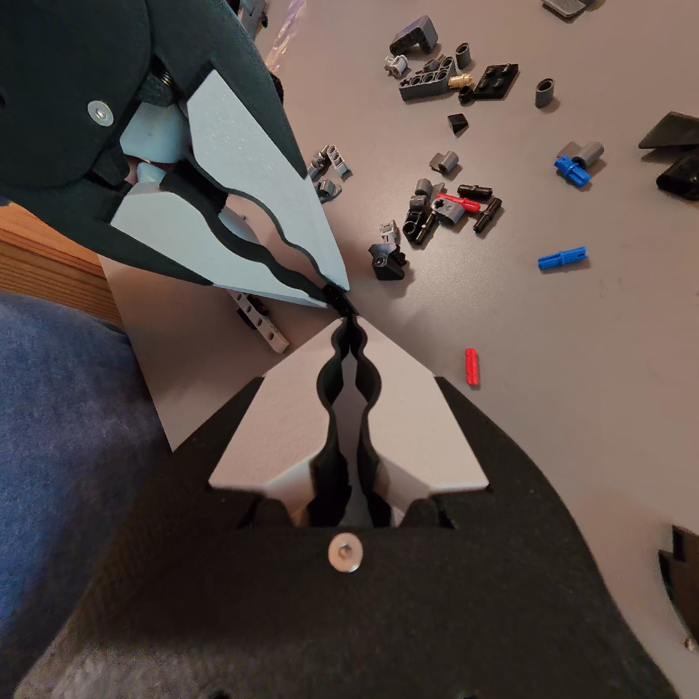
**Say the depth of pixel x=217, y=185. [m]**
0.108 m.

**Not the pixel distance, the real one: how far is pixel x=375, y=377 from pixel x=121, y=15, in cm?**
11.8 cm.

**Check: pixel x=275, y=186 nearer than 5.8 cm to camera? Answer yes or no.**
No.

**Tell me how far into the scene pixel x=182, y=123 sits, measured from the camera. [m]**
0.112 m.

